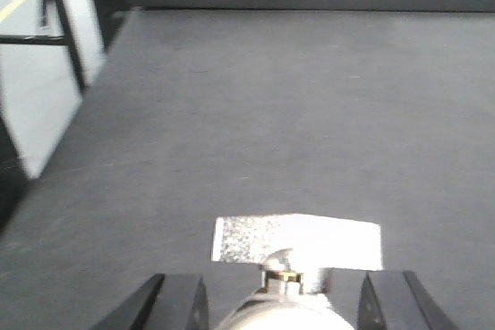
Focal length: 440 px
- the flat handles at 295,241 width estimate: 0.016 m
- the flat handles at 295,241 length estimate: 0.050 m
